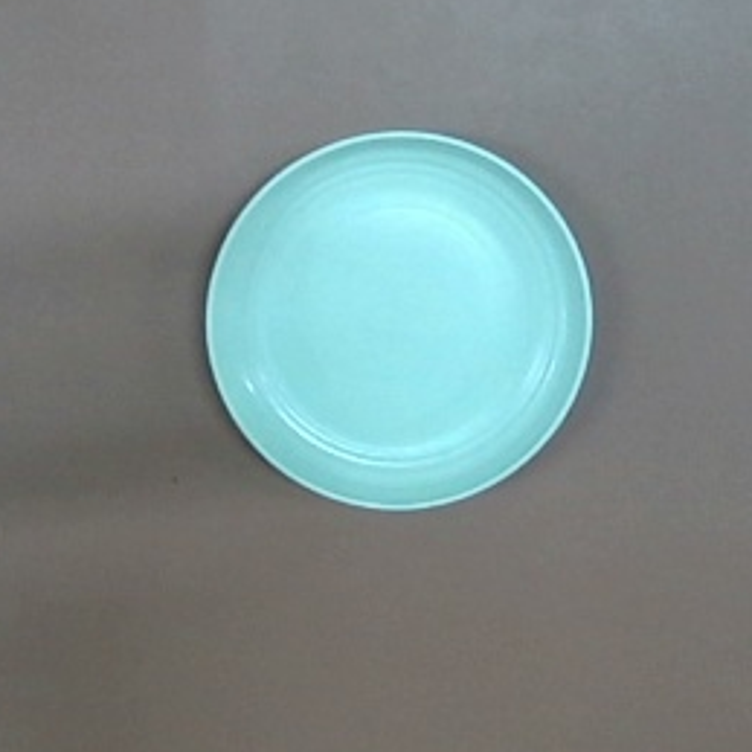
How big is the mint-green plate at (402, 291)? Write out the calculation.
Real span ≈ 19.9 cm
Edge pixels: (264, 455), (533, 186)
Apparent span = √((533 - 264)² + (455 - 186)²) = 380 px
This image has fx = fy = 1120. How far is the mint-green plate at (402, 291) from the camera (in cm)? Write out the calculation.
Distance from the camera = focal length × real span / apparent span = 1120 × 19.9 / 380 = 58.7 cm
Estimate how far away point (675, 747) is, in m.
0.669
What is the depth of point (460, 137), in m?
0.575
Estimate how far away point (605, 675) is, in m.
0.656
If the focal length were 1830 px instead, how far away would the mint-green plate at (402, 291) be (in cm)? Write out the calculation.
Distance from the camera = focal length × real span / apparent span = 1830 × 19.9 / 380 = 95.8 cm
